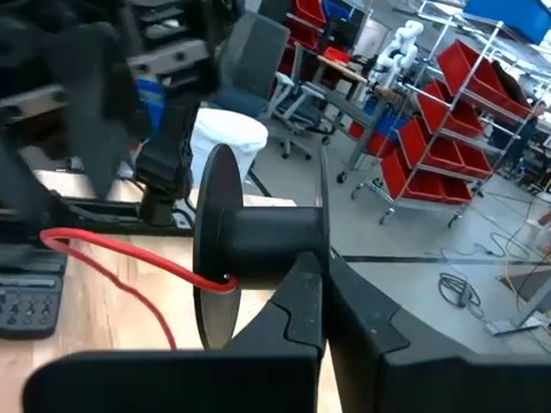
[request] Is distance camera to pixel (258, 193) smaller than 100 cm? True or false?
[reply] False
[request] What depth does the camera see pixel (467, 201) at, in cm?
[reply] 351.8 cm
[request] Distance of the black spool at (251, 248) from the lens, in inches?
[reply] 4.7 in
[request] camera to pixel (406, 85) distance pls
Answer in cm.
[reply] 333.1 cm
